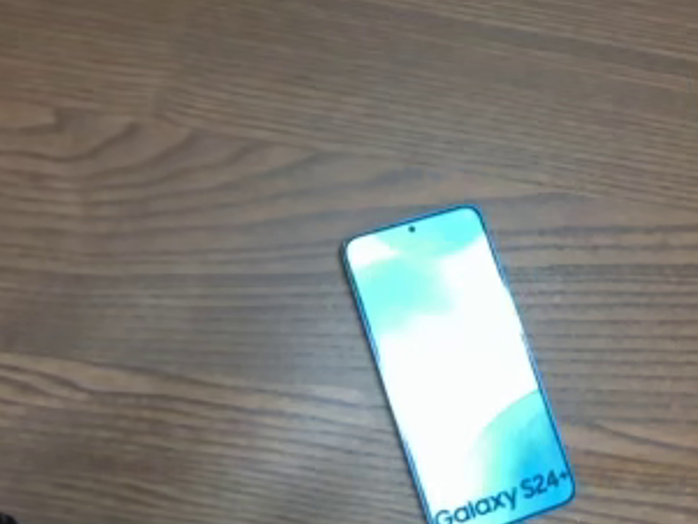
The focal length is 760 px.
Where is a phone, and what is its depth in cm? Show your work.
Pixel: (448, 344)
Endpoints: (388, 396), (529, 350)
Span in pixels = √((529 - 388)² + (396 - 350)²) = 148 px
Real span ≈ 7.5 cm
Depth = focal length · real span / span in pixels = 760 · 7.5 / 148 = 38.5 cm
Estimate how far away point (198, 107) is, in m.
0.39
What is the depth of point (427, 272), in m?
0.38
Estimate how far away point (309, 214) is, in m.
0.38
